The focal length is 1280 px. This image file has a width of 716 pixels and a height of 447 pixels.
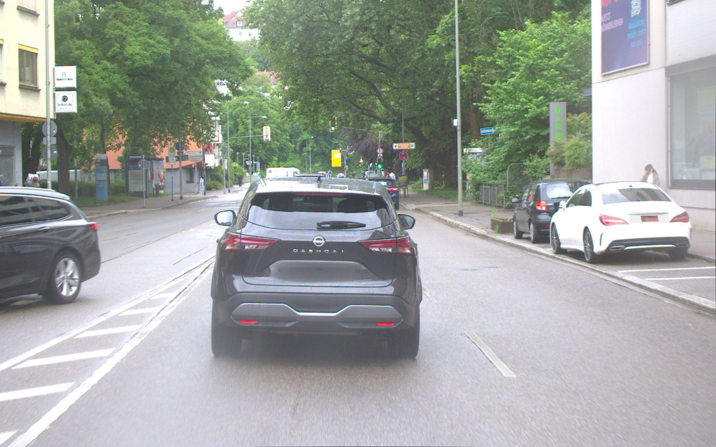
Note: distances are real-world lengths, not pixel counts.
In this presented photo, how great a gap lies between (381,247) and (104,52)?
54600 mm

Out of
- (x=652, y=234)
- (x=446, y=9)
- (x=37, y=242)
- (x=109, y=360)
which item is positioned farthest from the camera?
(x=446, y=9)

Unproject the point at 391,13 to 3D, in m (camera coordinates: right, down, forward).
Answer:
(1.93, -11.22, 70.16)

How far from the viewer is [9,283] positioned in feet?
47.1

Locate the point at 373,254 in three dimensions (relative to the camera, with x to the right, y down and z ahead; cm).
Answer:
(14, 28, 1023)

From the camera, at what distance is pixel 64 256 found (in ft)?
50.0

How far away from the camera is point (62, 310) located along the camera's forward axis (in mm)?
15677

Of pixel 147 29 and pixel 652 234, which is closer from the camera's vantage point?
pixel 652 234

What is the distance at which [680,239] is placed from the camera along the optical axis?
21941 mm

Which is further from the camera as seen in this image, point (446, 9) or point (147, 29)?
point (446, 9)

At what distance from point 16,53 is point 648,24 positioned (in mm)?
22737

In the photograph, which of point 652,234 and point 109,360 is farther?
point 652,234

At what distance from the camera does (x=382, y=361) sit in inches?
405

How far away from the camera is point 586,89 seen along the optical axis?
4812 cm

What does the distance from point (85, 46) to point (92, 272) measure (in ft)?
136

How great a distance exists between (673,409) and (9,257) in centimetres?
795

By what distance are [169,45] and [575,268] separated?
41.9 meters

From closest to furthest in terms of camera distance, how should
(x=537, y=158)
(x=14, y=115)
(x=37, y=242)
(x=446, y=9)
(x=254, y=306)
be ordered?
1. (x=254, y=306)
2. (x=37, y=242)
3. (x=537, y=158)
4. (x=14, y=115)
5. (x=446, y=9)

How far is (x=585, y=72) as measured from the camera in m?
50.4

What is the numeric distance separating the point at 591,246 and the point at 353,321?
13727 mm

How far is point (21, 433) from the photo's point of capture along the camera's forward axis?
850cm

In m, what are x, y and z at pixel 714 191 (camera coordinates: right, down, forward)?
(8.40, -0.64, 29.86)

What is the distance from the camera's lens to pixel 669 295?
1782 cm
